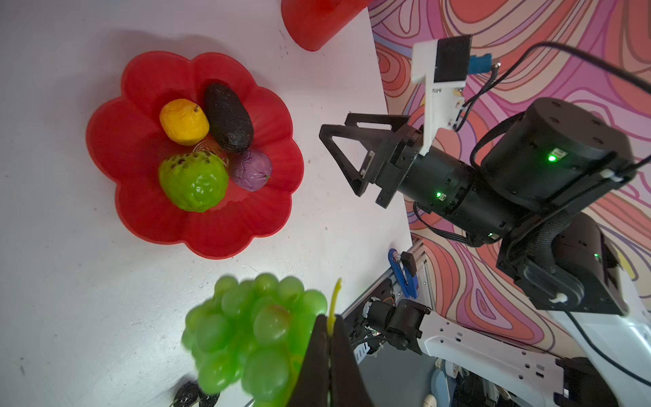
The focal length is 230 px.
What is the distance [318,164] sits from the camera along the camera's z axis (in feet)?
1.564

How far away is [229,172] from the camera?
0.348 metres

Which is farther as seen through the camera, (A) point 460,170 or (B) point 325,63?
(B) point 325,63

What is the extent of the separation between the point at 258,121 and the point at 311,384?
0.371 meters

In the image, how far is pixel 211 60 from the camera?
300 millimetres

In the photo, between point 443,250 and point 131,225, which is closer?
point 131,225

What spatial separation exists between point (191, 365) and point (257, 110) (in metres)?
0.362

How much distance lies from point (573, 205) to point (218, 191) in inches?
13.60

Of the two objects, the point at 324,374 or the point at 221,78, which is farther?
the point at 221,78

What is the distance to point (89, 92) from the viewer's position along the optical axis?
25.9 cm

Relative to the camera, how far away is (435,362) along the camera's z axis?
78.8 cm

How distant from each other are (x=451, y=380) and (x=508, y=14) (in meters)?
1.020

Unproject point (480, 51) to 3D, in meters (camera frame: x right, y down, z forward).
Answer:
(0.344, -0.311, 0.508)

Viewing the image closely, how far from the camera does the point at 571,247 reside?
189 millimetres

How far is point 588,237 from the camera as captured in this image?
0.195m

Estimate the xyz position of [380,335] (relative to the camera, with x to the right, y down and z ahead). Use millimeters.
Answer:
(136, 320, 574)

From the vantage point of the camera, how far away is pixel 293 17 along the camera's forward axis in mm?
411

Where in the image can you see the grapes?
[253,334]
